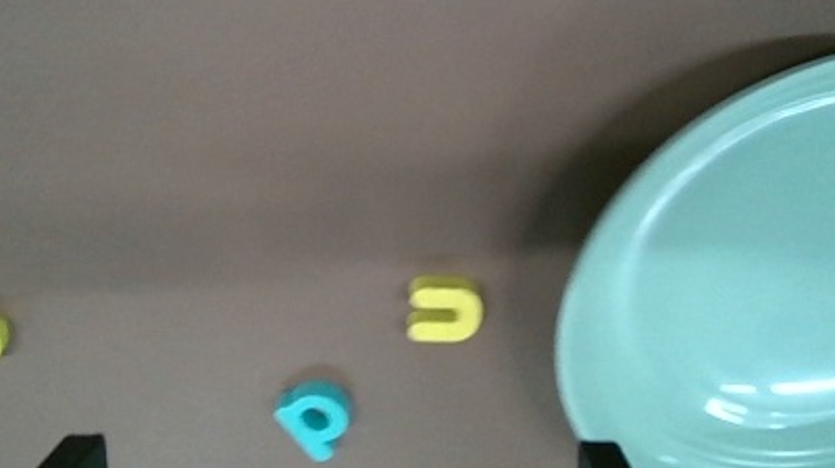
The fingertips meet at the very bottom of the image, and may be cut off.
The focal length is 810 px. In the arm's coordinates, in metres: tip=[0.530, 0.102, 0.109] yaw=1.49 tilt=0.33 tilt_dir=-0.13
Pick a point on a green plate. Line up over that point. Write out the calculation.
Green plate: pixel (815, 310)
Spot straight below the gripper: (371, 195)
Error right in the image: about 0.155 m
Error up in the image: about -0.045 m
Image right, in the arm's axes = (cos(yaw), sin(yaw)) = (cos(1.49), sin(1.49)) = (0.081, 0.997)
Image up, in the arm's axes = (-sin(yaw), cos(yaw)) = (-0.997, 0.081)
Move = error right * image right + error up * image up = 0.155 * (0.081, 0.997) + (-0.045) * (-0.997, 0.081) = (0.057, 0.151) m
Goal = tip + move = (0.530, 0.102) + (0.057, 0.151) = (0.587, 0.253) m
Length of the move = sqrt(0.057^2 + 0.151^2) = 0.161 m
Lined up to begin with (within 0.02 m)? 0.161 >= 0.02, so no
